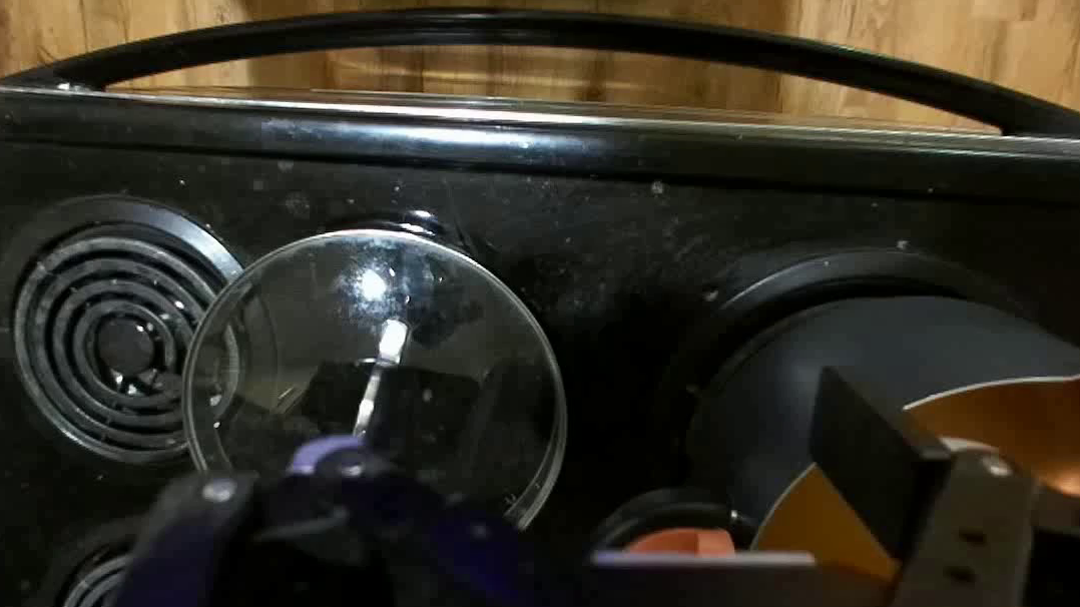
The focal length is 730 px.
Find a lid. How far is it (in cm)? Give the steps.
Position in the image: (370, 341)
Endpoints: (197, 331), (562, 395)
Size in the image = sqrt((562 - 197)**2 + (395 - 331)**2) = 371 px
Real size ~ 22.4 cm
Depth = focal length * real size / size in the image = 730 * 22.4 / 371 = 44.1 cm
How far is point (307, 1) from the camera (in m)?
1.250
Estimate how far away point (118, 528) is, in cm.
50.4
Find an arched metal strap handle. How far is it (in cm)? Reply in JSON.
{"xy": [953, 92], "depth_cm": 44.4}
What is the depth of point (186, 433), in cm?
45.3
